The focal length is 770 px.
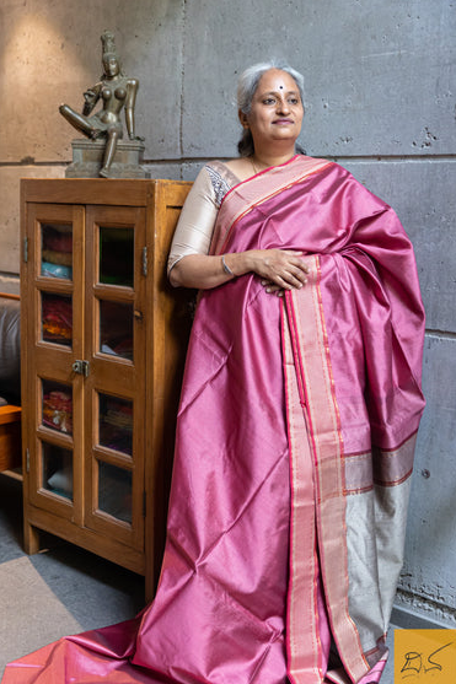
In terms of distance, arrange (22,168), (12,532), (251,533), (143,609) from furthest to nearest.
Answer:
(22,168) → (12,532) → (143,609) → (251,533)

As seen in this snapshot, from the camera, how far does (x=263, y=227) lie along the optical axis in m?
2.16

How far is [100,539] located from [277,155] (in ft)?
4.78

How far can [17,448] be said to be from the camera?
3261 millimetres

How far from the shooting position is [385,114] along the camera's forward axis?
8.03ft

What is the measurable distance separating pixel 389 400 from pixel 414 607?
789mm

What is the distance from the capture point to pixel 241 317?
2160 mm

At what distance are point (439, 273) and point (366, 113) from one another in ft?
1.90

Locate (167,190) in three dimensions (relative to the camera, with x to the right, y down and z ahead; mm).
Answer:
(-187, -471, 2390)

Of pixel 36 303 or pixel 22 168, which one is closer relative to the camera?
pixel 36 303

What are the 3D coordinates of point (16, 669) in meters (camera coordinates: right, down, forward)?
(-0.61, 0.94, 2.20)

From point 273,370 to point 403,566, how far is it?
0.91m

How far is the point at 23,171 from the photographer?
3.89 m

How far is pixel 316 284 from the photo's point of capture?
2171mm

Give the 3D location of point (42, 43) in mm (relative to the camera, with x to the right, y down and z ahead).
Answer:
(-884, -1422, 3663)

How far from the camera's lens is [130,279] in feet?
8.23

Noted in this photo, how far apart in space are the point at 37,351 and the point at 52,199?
1.88 feet

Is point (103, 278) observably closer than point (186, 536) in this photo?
No

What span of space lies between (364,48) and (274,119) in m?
0.48

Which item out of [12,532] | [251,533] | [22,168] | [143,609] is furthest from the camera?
[22,168]

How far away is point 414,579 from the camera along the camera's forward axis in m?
2.54

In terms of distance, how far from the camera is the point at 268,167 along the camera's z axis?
91.0 inches

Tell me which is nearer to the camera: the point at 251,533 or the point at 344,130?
the point at 251,533
